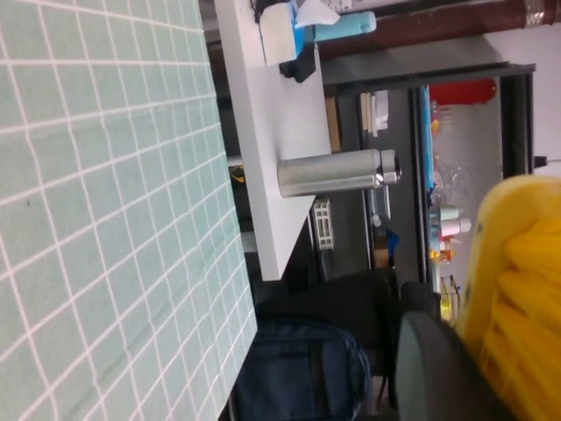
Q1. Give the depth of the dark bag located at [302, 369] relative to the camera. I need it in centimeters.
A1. 156 centimeters from the camera.

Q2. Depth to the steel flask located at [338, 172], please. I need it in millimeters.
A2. Depth: 1039 millimeters.

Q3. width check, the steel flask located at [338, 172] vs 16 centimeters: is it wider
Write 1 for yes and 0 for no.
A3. 0

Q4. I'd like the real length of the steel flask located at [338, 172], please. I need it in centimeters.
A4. 24 centimeters.

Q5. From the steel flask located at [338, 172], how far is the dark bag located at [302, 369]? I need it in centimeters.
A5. The distance is about 75 centimeters.

